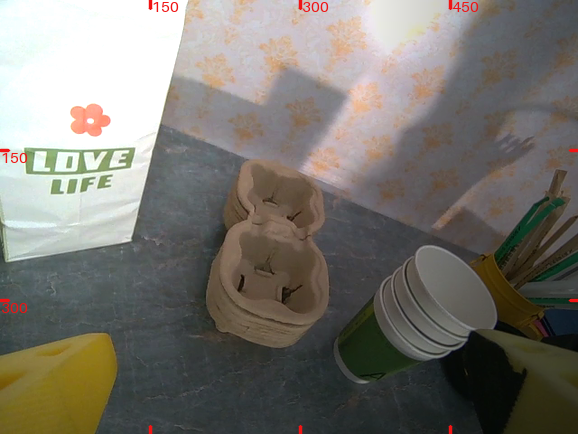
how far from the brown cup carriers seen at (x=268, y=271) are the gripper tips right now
0.287m.

